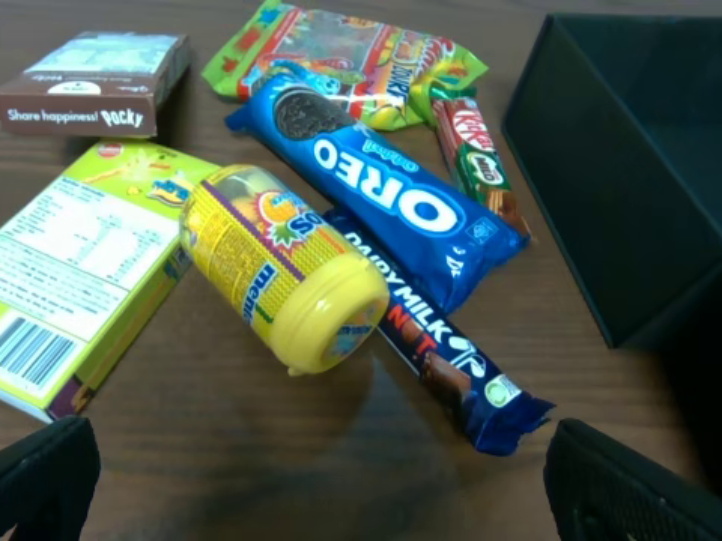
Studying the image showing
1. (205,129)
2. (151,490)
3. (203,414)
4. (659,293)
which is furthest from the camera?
(205,129)

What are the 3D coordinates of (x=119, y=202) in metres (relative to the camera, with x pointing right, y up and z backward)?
(-0.120, 0.034, -0.232)

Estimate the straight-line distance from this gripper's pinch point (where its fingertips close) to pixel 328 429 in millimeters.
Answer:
117

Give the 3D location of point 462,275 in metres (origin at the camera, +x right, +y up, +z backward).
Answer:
(0.046, -0.002, -0.230)

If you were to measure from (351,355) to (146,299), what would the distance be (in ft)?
0.320

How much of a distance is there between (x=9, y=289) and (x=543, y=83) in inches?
12.09

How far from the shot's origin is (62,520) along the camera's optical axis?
8.0 centimetres

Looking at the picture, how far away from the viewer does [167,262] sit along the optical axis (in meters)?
0.222

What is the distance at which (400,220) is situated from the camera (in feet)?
0.796

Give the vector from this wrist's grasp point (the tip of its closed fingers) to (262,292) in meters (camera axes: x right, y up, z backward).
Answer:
(-0.029, 0.025, -0.092)

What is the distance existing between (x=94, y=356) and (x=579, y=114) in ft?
0.883

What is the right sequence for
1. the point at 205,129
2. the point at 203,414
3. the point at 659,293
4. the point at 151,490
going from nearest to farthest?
1. the point at 151,490
2. the point at 203,414
3. the point at 659,293
4. the point at 205,129

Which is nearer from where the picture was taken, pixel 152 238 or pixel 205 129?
pixel 152 238

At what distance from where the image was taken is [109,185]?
0.238 metres

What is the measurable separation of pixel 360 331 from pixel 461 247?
6.5cm

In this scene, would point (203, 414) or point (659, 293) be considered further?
point (659, 293)

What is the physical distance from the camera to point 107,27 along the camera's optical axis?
376 mm

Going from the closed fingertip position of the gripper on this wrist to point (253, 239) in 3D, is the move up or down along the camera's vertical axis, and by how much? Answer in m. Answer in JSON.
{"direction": "up", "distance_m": 0.046}

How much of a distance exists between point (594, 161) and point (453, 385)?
0.472 feet

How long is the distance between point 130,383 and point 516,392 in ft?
0.539

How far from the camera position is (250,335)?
22.8 cm

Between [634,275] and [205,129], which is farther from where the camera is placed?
[205,129]

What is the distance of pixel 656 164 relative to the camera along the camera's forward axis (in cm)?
22.2

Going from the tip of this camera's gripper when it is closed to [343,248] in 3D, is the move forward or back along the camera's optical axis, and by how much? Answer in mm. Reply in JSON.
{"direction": "forward", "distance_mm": 102}

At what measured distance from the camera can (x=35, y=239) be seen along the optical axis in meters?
0.212

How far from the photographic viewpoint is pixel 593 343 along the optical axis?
9.94 inches

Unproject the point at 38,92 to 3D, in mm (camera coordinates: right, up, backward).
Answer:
(-161, 89, -229)
